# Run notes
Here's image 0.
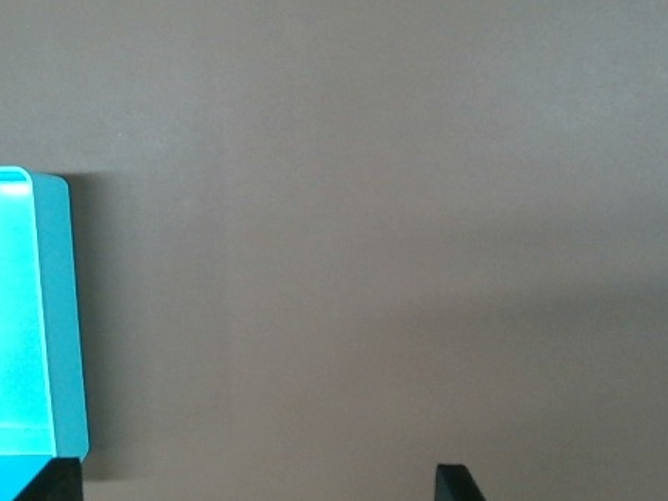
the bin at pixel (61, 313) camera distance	22.2 in
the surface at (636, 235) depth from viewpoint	24.5 in
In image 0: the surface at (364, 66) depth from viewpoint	23.3 in
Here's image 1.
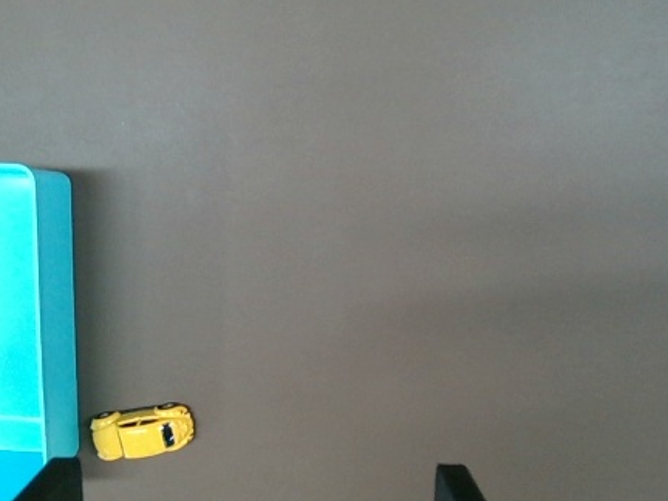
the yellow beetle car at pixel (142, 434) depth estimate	23.1 in
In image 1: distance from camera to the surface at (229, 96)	22.7 in
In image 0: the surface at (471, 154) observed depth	23.8 in
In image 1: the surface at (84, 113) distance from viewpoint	22.6 in
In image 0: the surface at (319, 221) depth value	23.9 in
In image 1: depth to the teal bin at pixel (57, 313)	21.5 in
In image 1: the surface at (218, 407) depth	24.4 in
